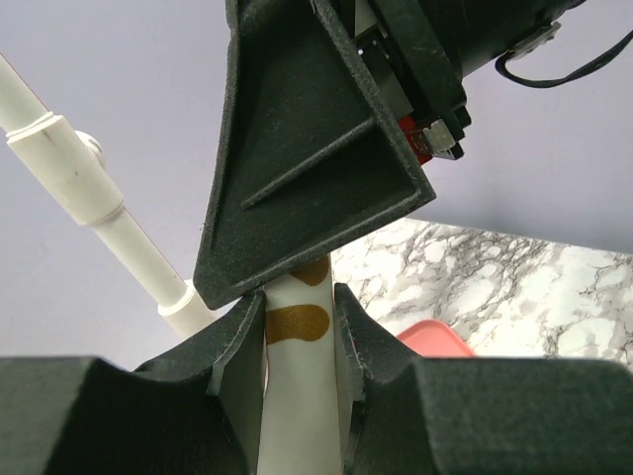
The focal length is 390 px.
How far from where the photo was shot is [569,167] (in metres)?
0.551

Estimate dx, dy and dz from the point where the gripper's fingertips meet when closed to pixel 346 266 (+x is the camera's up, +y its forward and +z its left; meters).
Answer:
(-0.029, 0.615, -0.059)

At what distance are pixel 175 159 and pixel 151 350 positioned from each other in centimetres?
33.4

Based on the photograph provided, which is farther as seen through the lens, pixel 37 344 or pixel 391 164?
pixel 37 344

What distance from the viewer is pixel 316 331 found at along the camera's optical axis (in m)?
0.127

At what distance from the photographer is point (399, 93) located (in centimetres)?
12.3

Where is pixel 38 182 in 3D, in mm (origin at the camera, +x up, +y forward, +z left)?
(82, 528, 388)

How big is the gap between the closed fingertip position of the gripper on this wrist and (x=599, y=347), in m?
0.484

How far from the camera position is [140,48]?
588mm

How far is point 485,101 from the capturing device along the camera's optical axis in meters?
0.566

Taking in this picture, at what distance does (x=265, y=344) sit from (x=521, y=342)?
48.8cm

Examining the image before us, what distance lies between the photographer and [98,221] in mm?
249

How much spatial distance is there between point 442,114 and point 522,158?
1.831ft

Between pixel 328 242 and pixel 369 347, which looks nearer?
pixel 369 347

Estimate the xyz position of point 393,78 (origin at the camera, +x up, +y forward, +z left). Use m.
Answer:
(0.051, 0.121, -0.023)

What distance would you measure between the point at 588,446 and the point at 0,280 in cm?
66.3

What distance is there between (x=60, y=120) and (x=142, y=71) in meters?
0.435

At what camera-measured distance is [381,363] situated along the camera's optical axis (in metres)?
0.074

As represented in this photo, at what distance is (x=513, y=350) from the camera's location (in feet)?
1.662

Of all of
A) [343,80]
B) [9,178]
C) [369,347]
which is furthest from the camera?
[9,178]

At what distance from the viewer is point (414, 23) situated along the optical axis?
10.5 centimetres

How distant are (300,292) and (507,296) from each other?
531 mm

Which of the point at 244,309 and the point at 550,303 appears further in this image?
the point at 550,303

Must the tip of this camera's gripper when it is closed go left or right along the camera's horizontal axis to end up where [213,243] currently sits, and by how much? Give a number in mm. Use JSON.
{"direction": "left", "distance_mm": 26}

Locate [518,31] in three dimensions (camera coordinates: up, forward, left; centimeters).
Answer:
(7.0, 12.8, -6.6)

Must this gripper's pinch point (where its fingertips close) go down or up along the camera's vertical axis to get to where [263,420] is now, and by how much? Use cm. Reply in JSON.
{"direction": "down", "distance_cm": 3.9}

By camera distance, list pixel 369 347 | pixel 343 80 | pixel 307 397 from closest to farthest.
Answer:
pixel 369 347, pixel 343 80, pixel 307 397
